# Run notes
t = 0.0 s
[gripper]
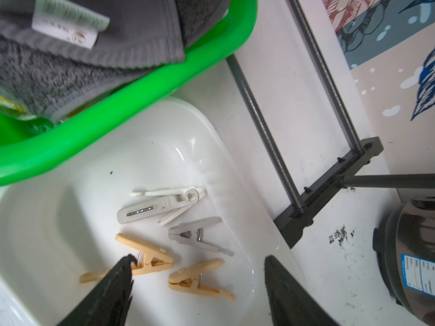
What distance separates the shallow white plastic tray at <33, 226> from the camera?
4.7 inches
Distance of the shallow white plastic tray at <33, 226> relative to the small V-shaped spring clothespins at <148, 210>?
3.4 inches
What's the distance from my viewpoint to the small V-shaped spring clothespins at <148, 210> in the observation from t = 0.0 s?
6.9 inches
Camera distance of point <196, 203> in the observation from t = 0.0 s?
8.1 inches
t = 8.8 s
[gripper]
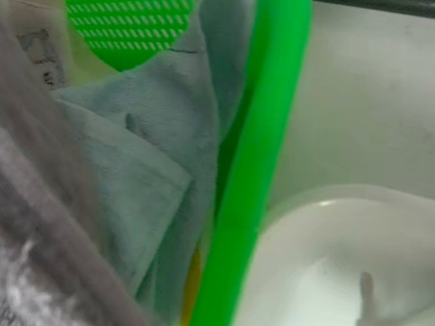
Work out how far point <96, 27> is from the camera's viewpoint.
10.9 inches
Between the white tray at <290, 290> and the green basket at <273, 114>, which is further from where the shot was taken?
the white tray
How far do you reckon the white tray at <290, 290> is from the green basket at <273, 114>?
4.3 inches
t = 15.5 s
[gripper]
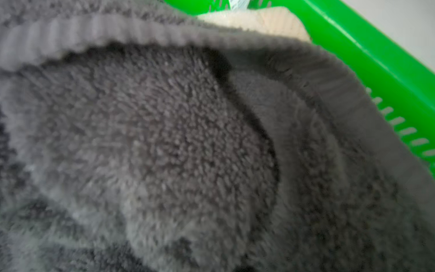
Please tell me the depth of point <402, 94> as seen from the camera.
4.6 inches
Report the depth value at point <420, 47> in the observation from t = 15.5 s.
9.1 inches
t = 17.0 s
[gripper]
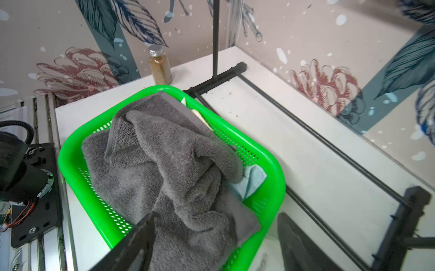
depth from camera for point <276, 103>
19.7 inches
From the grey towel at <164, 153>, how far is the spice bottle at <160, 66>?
13.9 inches
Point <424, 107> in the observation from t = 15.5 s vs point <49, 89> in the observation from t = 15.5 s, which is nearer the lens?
point <49, 89> in the observation from t = 15.5 s
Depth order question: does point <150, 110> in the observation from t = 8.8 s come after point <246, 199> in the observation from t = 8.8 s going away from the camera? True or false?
true
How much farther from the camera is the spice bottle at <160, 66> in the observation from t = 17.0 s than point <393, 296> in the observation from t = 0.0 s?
4.0 inches
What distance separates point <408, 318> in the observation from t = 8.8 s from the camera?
7.5 inches
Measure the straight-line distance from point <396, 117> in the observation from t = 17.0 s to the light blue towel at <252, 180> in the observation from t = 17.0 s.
17.3 inches
